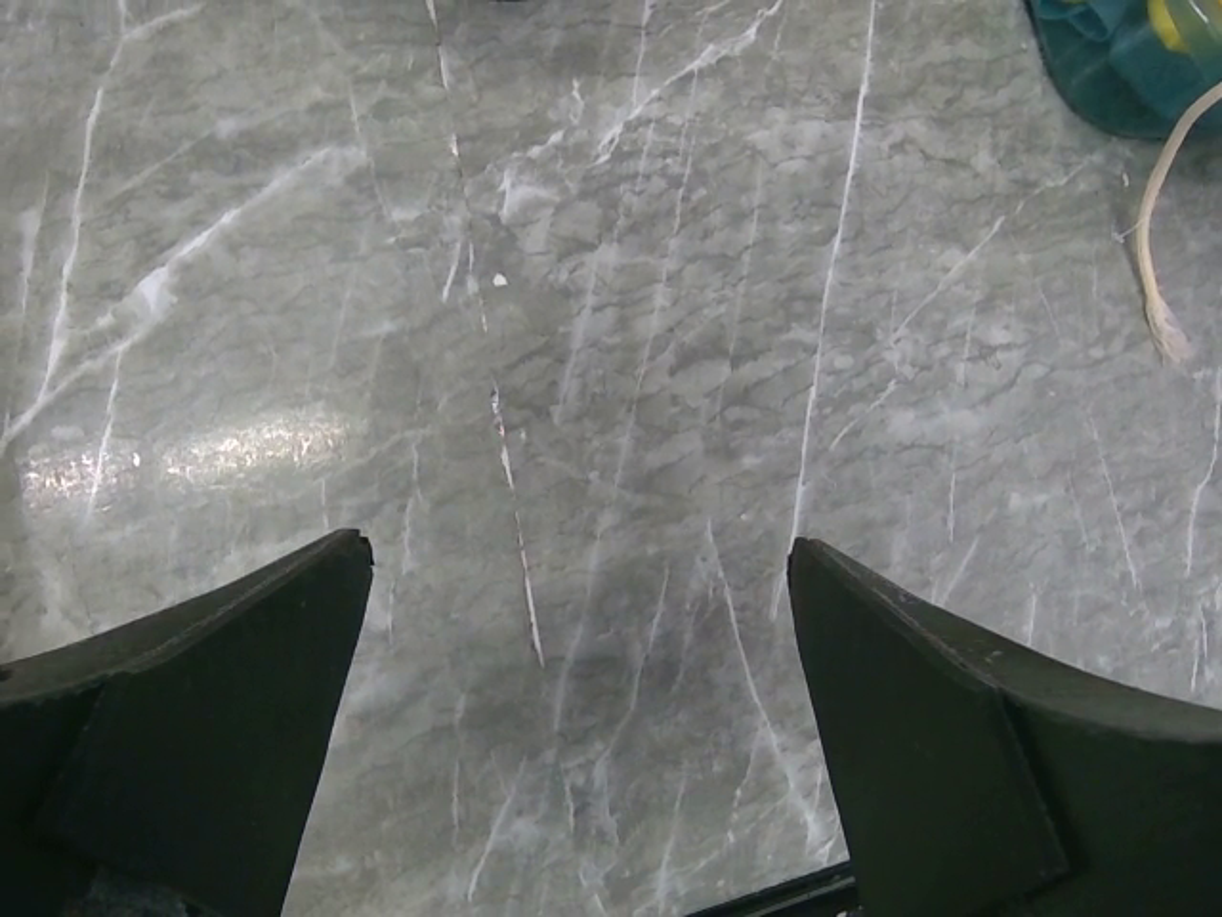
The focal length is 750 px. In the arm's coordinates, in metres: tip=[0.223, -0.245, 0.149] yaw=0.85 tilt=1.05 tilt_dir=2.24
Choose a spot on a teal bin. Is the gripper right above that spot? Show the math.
Teal bin: pixel (1131, 62)
Where the gripper would land: (486, 558)
Error right in the picture ~ 0.275 m
Error up in the picture ~ 0.225 m
Picture right, in the arm's axes = (cos(yaw), sin(yaw)) = (cos(0.85), sin(0.85)) = (0.660, 0.751)
Picture up, in the arm's axes = (-sin(yaw), cos(yaw)) = (-0.751, 0.660)
Move = error right * picture right + error up * picture up = 0.275 * (0.660, 0.751) + 0.225 * (-0.751, 0.660) = (0.013, 0.355) m
New position = tip + move = (0.223, -0.245) + (0.013, 0.355) = (0.236, 0.110) m
Length of the move = sqrt(0.013**2 + 0.355**2) = 0.355 m
Lined up (within 0.02 m)? 0.355 >= 0.02, so no
